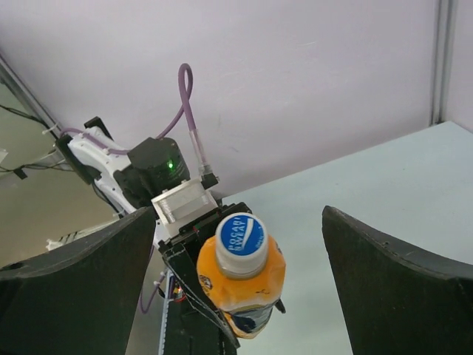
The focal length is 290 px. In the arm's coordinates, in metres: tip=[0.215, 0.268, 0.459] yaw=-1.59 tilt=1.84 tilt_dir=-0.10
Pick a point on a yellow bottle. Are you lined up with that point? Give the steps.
Yellow bottle: at (240, 262)
Where the gripper would land if lowered vertically: (253, 250)
Error right in the image ~ -0.009 m
Error up in the image ~ -0.002 m
Image right, in the arm's axes = (cos(yaw), sin(yaw)) = (cos(-1.59), sin(-1.59)) = (-0.019, -1.000)
Image up, in the arm's axes = (-sin(yaw), cos(yaw)) = (1.000, -0.019)
Move = error right * image right + error up * image up = -0.009 * (-0.019, -1.000) + (-0.002) * (1.000, -0.019) = (-0.002, 0.009) m
Goal = tip + move = (0.215, 0.268) + (-0.002, 0.009) = (0.213, 0.277) m
Length of the move = sqrt((-0.002)**2 + 0.009**2) = 0.009 m
Lined up (within 0.02 m)? 0.009 < 0.02, so yes
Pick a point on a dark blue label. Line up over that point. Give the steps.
Dark blue label: at (242, 233)
Where the gripper would land if lowered vertically: (253, 250)
Error right in the image ~ -0.004 m
Error up in the image ~ 0.010 m
Image right, in the arm's axes = (cos(yaw), sin(yaw)) = (cos(-1.59), sin(-1.59)) = (-0.019, -1.000)
Image up, in the arm's axes = (-sin(yaw), cos(yaw)) = (1.000, -0.019)
Move = error right * image right + error up * image up = -0.004 * (-0.019, -1.000) + 0.010 * (1.000, -0.019) = (0.010, 0.004) m
Goal = tip + move = (0.215, 0.268) + (0.010, 0.004) = (0.225, 0.272) m
Length of the move = sqrt(0.010**2 + 0.004**2) = 0.011 m
Lined up before the move (within 0.02 m)? 0.011 < 0.02, so yes
